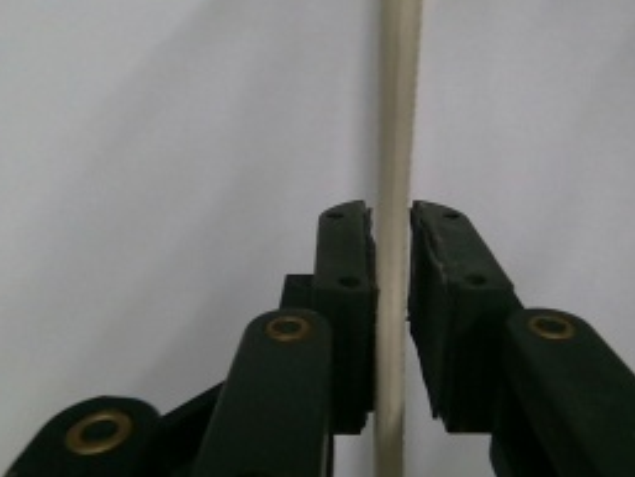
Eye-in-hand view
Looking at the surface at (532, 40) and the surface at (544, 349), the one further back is the surface at (532, 40).
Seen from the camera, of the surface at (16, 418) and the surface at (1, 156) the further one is the surface at (1, 156).
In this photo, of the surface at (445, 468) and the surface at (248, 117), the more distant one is the surface at (248, 117).
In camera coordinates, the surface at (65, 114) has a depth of 17 cm.
